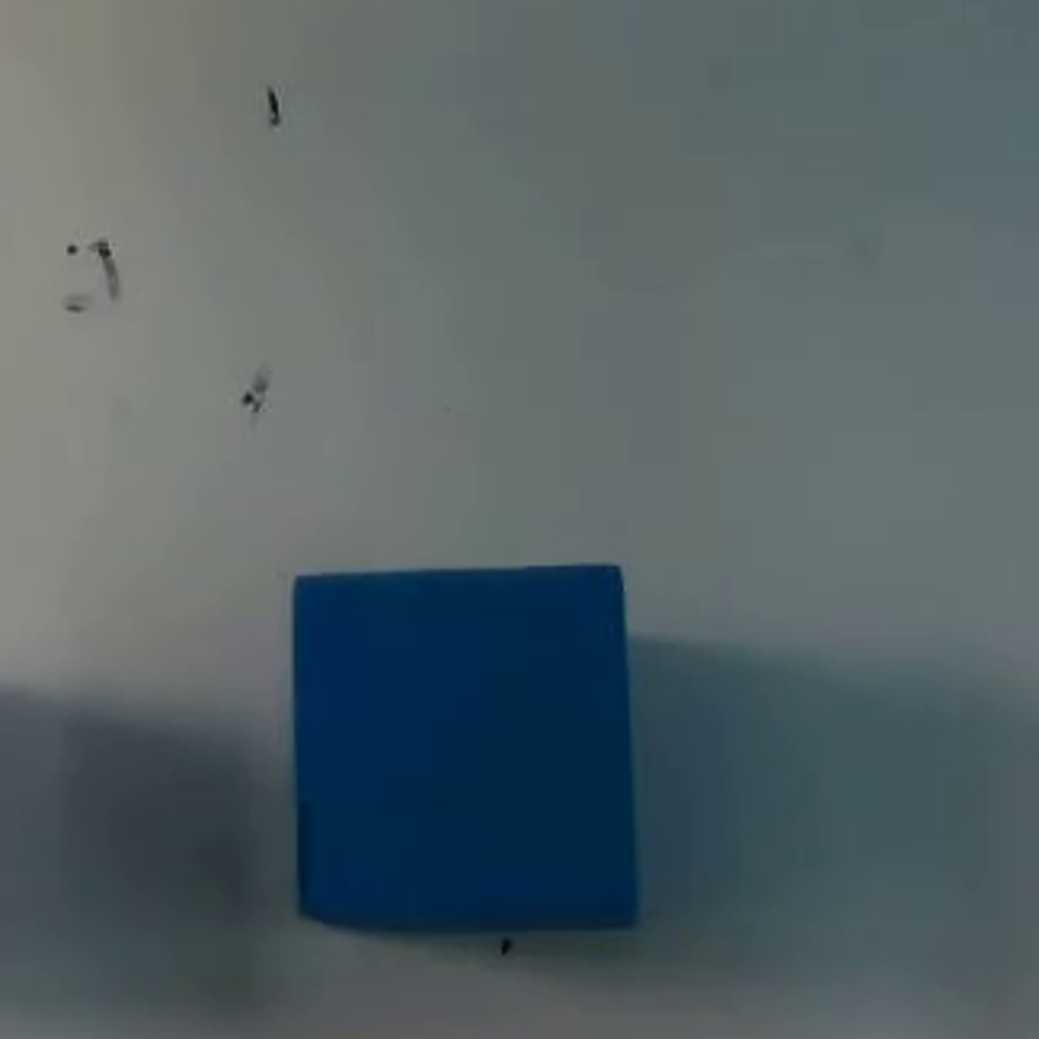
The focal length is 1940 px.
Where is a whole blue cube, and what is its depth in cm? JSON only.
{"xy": [465, 695], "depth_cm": 28.4}
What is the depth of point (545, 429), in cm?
34.3
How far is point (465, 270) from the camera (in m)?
0.350
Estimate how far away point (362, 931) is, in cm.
32.0
